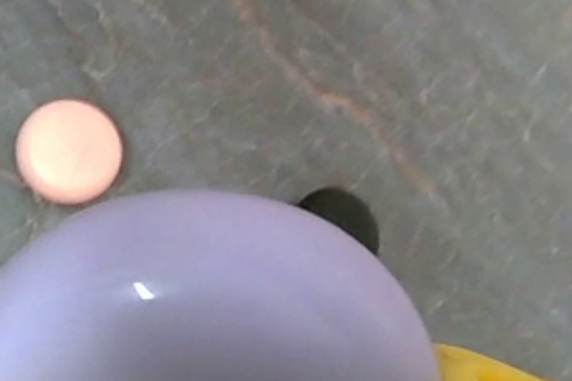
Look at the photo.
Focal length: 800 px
To fit around the round pink disc located at (68, 142), the fingers should spread 4.7 cm.
